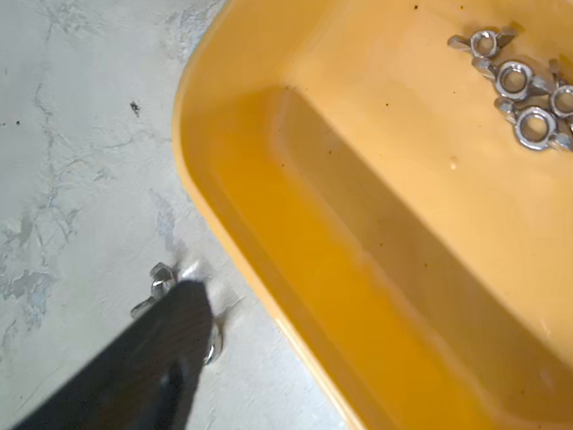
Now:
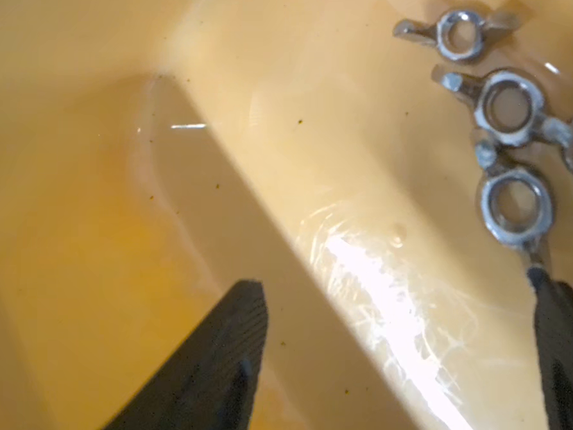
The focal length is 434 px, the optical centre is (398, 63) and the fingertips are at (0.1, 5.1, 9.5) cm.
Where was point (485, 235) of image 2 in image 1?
[517, 148]
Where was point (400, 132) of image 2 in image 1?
[450, 103]
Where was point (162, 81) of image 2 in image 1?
[286, 90]
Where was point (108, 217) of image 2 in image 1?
[263, 174]
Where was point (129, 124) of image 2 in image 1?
[266, 120]
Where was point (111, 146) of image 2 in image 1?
[257, 132]
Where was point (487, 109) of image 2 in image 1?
[502, 82]
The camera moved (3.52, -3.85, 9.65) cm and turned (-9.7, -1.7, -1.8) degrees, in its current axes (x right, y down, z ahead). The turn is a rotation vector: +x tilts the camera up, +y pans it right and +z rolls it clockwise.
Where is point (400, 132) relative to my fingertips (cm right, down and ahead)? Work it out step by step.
Same point in image 1: (450, 103)
Lens distortion: small
With the camera's turn undone = (450, 103) rotated by (9.7, 1.7, 1.8) degrees = (463, 31)
Disparity in y = 31 − 132 = -101 px
Pixels from centre = 31 − 63 = -32 px
Depth = (focal length × move down − pixels from centre × move ahead) / disparity = (434 × (-3.85) − (-32) × 9.65) / (-101) = (-1670.9 − (-308.8)) / (-101) = -1362.1 / (-101) = 13.5 cm
Right of the camera ≈ 0.1 cm
Down from the camera ≈ 2.0 cm
Offset = (right, down, depth) − fingertips = (0.1, 2.0, 13.5) − (0.1, 5.1, 9.5) = (0.0, -3.1, 4.0) cm
Between the fingers? no
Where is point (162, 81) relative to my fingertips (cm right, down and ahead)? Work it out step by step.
Same point in image 1: (286, 90)
Lens distortion: small
With the camera's turn undone = (286, 90) rotated by (9.7, 1.7, 1.8) degrees = (300, 13)
Disparity in x = 300 − 162 = 138 px
Pixels from centre = 300 − 398 = -98 px
Depth = (focal length × move right − pixels from centre × move ahead) / disparity = (434 × 3.52 − (-98) × 9.65) / 138 = (1527.68 − (-945.7)) / 138 = 2473.38 / 138 = 17.9 cm
Right of the camera = (x − centre x) × depth / focal length = (162 − 398) × 17.9 / 434 = -9.7 cm
Down from the camera = (y − centre y) × depth / focal length = (81 − 63) × 17.9 / 434 = 0.7 cm
Offset = (right, down, depth) − fingertips = (-9.7, 0.7, 17.9) − (0.1, 5.1, 9.5) = (-9.8, -4.4, 8.4) cm
Between the fingers? no
